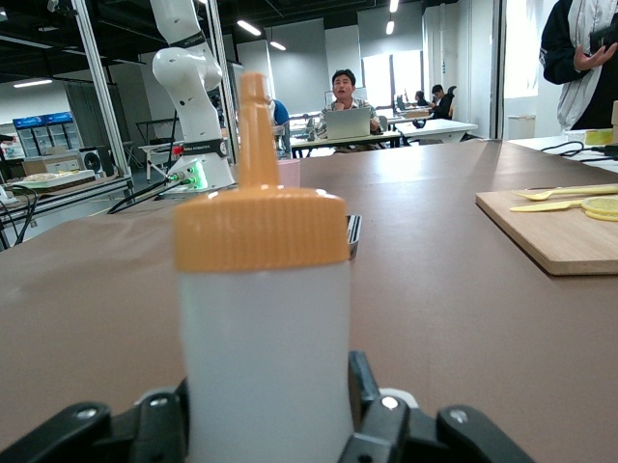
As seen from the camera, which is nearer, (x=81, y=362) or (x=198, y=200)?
(x=198, y=200)

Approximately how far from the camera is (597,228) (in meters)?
0.449

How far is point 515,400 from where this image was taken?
23.1 centimetres

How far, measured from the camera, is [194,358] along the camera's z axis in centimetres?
10.6

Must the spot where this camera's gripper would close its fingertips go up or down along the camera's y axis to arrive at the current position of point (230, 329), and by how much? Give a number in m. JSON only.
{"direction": "up", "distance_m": 0.034}

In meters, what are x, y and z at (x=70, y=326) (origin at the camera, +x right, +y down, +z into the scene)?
(-0.254, 0.099, 0.390)

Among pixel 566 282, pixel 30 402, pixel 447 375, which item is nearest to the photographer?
pixel 447 375

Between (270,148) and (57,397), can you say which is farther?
(57,397)

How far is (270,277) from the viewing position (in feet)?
0.320

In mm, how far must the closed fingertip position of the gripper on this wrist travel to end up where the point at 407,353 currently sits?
155

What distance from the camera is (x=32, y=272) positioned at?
1.887 ft

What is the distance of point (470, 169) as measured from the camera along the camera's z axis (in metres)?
1.004

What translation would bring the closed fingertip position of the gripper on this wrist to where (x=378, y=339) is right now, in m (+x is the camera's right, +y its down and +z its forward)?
(0.066, 0.029, 0.148)

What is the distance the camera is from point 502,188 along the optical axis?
2.503 feet

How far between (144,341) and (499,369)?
30.0cm

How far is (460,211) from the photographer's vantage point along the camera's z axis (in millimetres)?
638

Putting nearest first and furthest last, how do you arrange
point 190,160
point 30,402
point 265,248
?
point 265,248
point 30,402
point 190,160

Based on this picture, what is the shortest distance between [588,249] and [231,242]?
0.434m

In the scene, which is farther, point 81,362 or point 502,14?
point 502,14

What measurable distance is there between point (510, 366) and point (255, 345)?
9.21 inches

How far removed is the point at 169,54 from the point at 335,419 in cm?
106.8

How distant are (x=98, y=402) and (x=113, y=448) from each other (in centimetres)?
20.9

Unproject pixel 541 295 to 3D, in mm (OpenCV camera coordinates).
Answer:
(215, 59, 347)

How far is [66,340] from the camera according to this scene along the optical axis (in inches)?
14.26

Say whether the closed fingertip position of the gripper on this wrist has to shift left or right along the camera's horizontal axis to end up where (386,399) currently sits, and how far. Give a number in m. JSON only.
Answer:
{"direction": "right", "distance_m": 0.034}

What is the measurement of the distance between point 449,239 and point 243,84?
0.458 metres

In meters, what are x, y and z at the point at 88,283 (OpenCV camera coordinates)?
(-0.304, 0.068, 0.506)
